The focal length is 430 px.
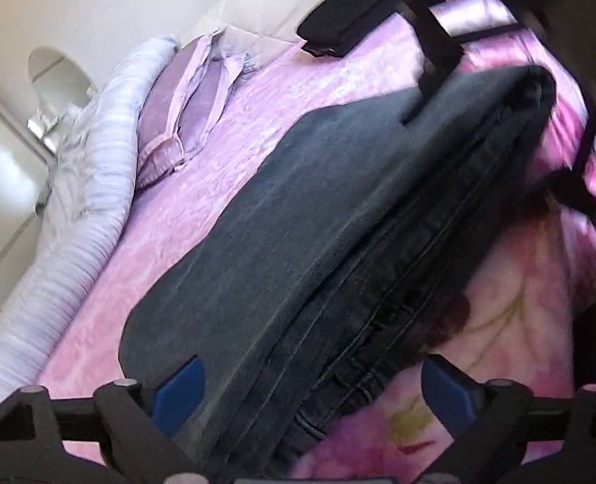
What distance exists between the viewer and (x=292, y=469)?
0.20m

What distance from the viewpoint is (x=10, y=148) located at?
1857 mm

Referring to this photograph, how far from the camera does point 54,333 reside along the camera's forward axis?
29.51 inches

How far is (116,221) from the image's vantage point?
37.22 inches

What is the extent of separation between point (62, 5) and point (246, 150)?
1.32 metres

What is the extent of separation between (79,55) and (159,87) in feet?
2.55

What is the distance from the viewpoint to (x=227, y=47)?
1.17 meters

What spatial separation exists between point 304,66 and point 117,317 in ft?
2.15

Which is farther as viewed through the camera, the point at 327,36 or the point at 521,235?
the point at 327,36

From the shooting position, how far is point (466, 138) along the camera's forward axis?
0.719ft

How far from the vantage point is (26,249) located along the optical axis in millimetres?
1853

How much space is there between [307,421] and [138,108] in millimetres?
1046

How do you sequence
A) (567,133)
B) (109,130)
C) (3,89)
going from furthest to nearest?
(3,89) → (109,130) → (567,133)

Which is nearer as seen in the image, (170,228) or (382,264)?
(382,264)

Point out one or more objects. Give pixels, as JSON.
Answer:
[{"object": "pink floral bed", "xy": [228, 142]}]

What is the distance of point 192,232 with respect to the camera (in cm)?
64.6

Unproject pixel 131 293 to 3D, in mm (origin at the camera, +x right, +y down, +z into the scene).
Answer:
(-275, 82, 667)

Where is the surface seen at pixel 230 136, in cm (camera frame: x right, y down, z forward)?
(-15.3, -24.0, 94.5)
